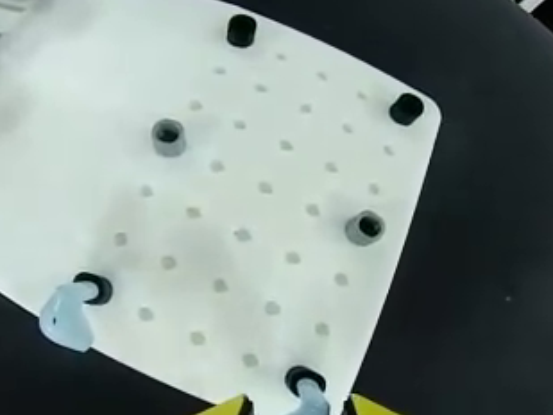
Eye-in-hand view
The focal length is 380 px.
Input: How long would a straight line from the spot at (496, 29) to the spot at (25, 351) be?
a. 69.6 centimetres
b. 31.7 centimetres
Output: b
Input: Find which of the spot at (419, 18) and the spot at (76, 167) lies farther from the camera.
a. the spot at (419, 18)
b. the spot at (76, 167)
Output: a
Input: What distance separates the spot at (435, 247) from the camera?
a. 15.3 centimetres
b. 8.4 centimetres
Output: a
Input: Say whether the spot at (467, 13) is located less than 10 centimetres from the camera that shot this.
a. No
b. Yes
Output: a
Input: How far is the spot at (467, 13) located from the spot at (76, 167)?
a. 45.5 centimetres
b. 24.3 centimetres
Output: b
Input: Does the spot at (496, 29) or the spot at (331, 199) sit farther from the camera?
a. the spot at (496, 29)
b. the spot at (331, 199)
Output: a
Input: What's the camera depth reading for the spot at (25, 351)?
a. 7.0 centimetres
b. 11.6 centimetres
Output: b
